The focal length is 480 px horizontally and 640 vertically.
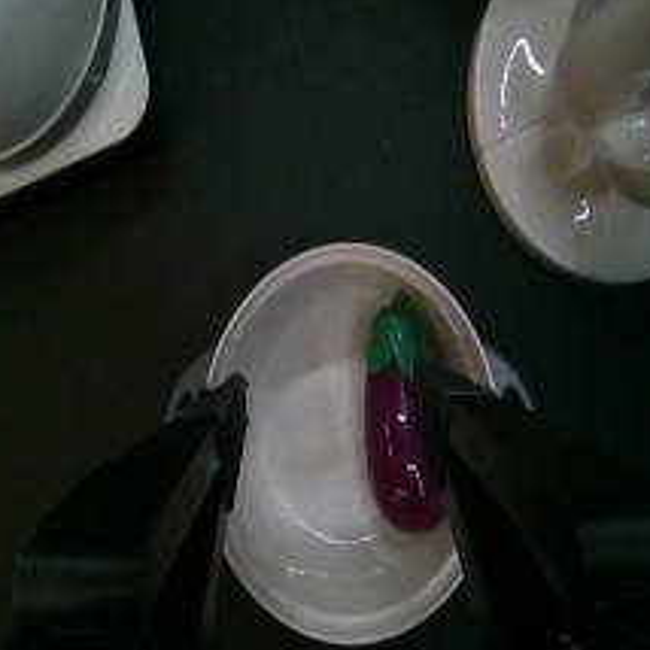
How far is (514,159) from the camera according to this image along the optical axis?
23.0cm

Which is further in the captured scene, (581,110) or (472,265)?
(472,265)

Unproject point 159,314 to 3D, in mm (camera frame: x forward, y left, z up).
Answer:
(232, 82, 4)

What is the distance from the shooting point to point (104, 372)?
0.230 m

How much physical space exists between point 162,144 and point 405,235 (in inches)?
4.97

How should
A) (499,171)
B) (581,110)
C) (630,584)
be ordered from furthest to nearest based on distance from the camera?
(499,171)
(581,110)
(630,584)

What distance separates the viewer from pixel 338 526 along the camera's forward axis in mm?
214

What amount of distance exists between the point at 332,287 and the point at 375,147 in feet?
0.204

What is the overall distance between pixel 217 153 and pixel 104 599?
0.640 feet

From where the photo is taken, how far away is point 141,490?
0.083 meters

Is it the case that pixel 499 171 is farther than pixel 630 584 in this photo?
Yes

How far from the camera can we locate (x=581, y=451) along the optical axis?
9.0 centimetres

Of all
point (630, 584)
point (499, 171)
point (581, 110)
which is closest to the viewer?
point (630, 584)

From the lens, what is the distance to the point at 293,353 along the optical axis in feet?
0.728

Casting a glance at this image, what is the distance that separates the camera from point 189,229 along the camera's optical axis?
0.235 meters

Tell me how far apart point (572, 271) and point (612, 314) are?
2.7 centimetres

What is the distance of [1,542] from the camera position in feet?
0.736

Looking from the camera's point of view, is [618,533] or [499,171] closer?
[618,533]

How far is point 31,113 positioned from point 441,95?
7.74 inches

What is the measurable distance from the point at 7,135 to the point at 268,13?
0.133 m

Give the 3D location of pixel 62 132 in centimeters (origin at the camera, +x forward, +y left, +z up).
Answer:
(21.5, 12.1, 6.7)

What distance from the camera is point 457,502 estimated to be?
4.68 inches

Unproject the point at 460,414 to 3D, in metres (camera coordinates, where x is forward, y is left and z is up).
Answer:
(0.111, -0.031, -0.016)
